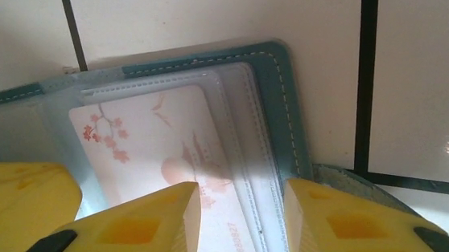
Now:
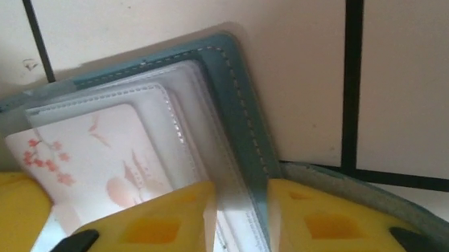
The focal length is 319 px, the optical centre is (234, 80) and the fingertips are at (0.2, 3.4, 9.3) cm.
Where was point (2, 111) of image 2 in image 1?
[45, 93]
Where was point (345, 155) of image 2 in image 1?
[357, 159]
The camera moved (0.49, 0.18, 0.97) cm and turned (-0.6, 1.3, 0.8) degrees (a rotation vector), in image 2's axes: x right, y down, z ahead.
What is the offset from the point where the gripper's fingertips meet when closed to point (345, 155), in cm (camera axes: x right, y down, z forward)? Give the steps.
Match in image 1: (357, 159)
Lens distortion: small
Corrected for the turn = (357, 159) rotated by (0.6, -1.3, -0.8) degrees = (350, 153)
Shift in x = 350 − 345 = 5 px, too small to triangulate
Depth by eye ≈ 8.5 cm
Right of the camera = (x − centre x) × depth / focal length = (345 − 234) × 8.5 / 319 = 3.0 cm
Down from the camera = (y − centre y) × depth / focal length = (155 − 80) × 8.5 / 319 = 2.0 cm
From the fingertips = (right, down, depth) − fingertips = (3.0, 2.0, 8.5) − (0.2, 3.4, 9.3) = (2.8, -1.4, -0.8) cm
Between the fingers? maybe
